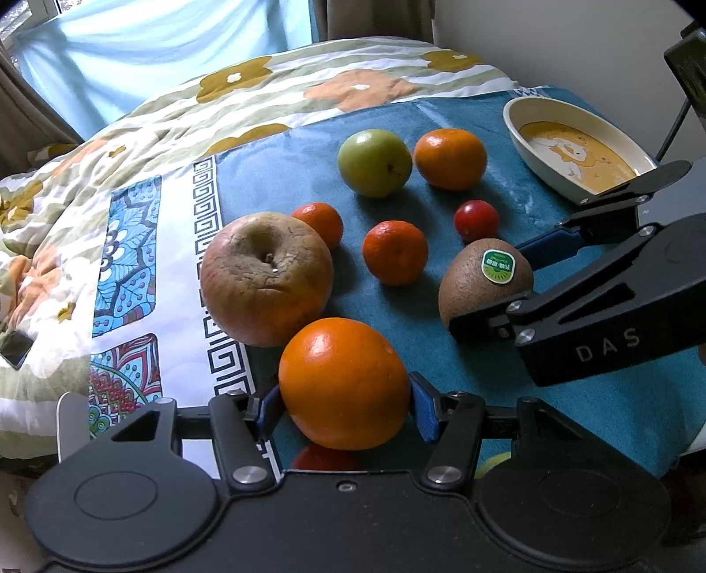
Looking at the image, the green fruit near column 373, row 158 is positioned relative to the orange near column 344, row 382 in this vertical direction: up.
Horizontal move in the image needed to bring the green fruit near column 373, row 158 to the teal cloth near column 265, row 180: left.
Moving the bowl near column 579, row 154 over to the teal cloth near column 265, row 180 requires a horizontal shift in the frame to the left.
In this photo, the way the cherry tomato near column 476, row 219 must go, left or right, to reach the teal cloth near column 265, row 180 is left.
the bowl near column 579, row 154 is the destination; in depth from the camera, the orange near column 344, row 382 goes farther
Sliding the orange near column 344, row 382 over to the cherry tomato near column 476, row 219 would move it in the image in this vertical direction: up.
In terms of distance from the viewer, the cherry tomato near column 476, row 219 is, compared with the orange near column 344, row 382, farther.
